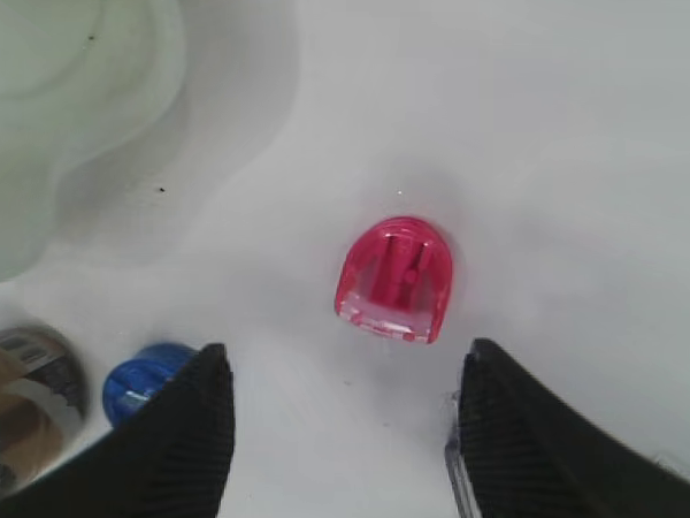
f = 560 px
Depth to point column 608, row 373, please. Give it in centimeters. approx. 19.1 cm
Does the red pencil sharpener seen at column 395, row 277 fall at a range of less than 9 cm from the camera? no
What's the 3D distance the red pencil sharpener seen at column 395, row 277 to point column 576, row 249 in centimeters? approx. 6.1 cm
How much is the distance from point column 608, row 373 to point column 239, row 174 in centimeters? approx. 14.6 cm
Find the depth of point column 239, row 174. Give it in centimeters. approx. 20.7 cm
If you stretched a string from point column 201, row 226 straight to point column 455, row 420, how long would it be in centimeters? approx. 11.8 cm
